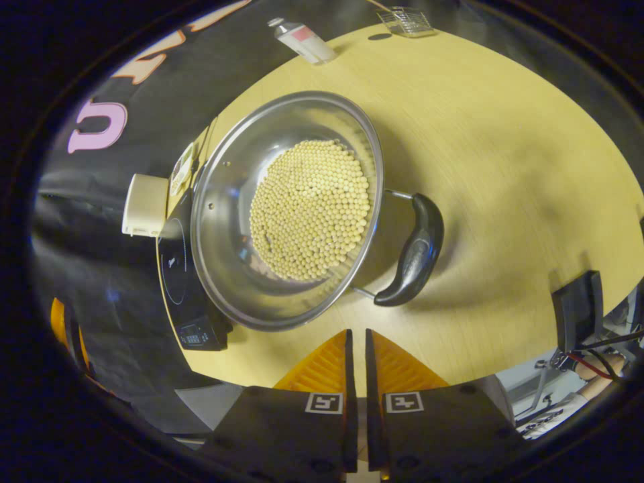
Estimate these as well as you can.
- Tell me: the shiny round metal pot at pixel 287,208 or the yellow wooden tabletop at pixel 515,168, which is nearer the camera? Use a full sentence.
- Depth-wise, of the shiny round metal pot at pixel 287,208 and the yellow wooden tabletop at pixel 515,168, the nearer is the yellow wooden tabletop.
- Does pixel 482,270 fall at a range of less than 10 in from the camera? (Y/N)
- Y
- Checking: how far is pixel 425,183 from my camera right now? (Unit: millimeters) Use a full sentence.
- The camera sees pixel 425,183 at a depth of 193 mm.
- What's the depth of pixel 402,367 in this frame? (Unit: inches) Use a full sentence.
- The distance from the camera to pixel 402,367 is 3.3 in.
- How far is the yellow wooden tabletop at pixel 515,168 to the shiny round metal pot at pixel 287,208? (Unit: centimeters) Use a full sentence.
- The segment joining the yellow wooden tabletop at pixel 515,168 and the shiny round metal pot at pixel 287,208 has a length of 27.8 cm.
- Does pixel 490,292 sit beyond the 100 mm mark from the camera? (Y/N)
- Y
